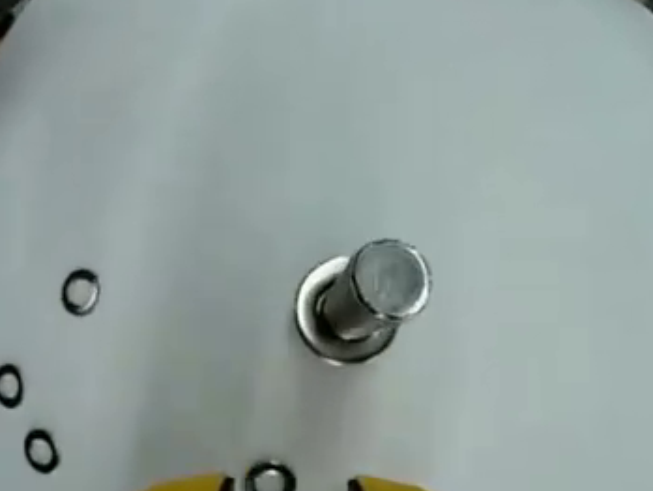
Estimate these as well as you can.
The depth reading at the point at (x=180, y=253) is 146 mm.
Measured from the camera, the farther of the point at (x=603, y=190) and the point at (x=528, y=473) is the point at (x=603, y=190).
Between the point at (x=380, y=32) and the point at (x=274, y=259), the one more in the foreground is the point at (x=274, y=259).
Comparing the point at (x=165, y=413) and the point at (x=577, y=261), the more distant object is the point at (x=577, y=261).
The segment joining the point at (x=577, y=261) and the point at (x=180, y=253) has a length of 181 mm.
